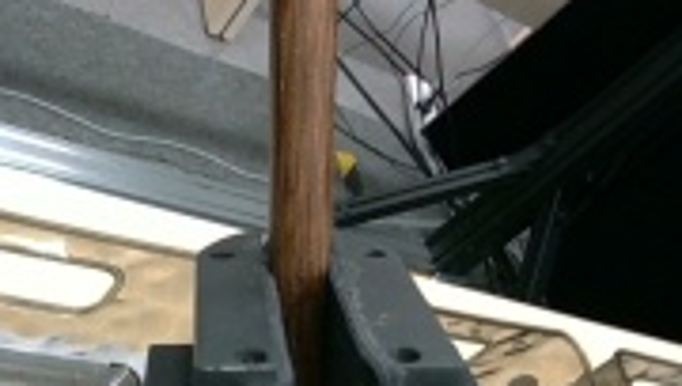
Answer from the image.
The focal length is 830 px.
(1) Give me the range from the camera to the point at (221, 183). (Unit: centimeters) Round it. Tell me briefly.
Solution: The depth is 141 centimeters.
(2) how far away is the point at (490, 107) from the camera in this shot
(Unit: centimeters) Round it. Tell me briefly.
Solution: Its depth is about 157 centimeters.
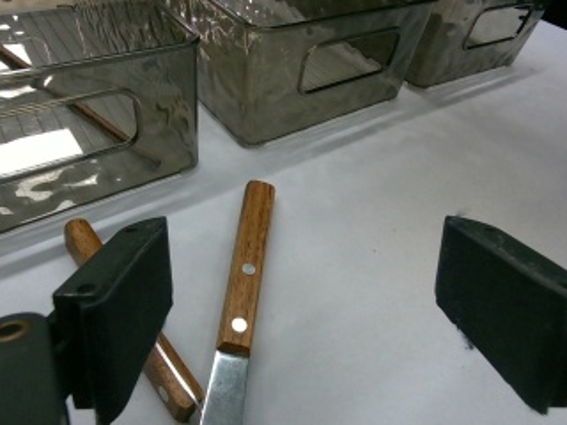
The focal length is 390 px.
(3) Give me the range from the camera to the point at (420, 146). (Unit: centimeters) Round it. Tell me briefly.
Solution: The depth is 27 centimeters.
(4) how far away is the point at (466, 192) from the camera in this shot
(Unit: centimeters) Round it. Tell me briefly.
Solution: Its depth is about 25 centimeters.
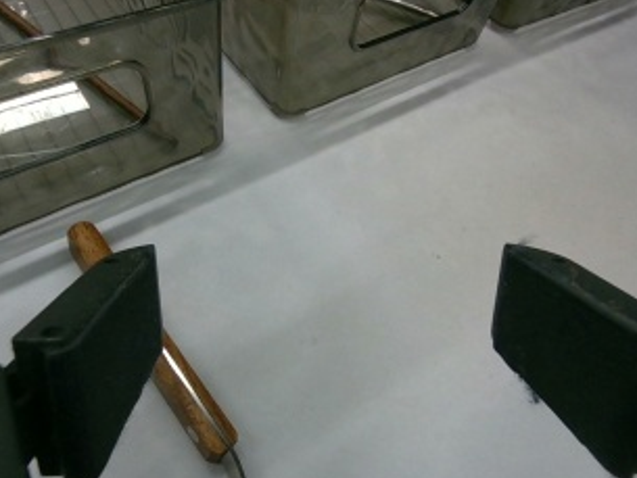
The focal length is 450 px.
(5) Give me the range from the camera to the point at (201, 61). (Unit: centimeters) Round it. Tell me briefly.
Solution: The depth is 17 centimeters.
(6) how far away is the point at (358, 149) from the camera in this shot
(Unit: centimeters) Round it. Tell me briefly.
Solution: Its depth is about 23 centimeters.
